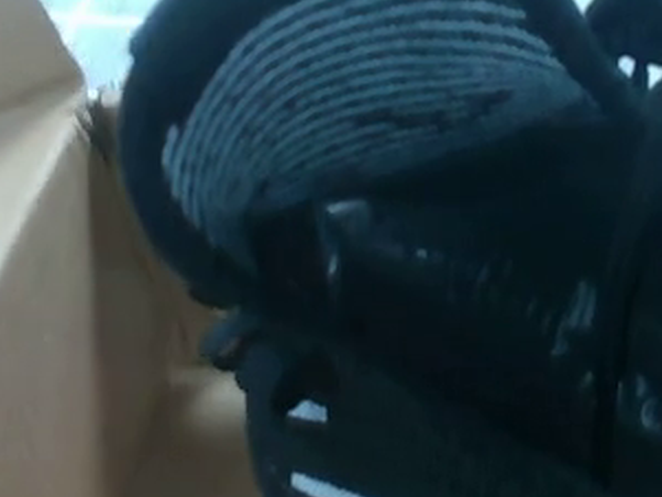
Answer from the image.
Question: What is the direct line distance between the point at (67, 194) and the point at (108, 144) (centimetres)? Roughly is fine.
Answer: 2 centimetres.

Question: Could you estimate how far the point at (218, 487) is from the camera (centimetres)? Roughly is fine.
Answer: 45 centimetres.

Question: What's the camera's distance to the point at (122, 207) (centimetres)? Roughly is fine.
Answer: 42 centimetres.

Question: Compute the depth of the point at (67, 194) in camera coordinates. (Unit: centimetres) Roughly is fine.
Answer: 38 centimetres.

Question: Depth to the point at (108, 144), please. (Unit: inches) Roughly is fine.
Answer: 16 inches.

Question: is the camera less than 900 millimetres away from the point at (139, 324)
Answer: Yes.

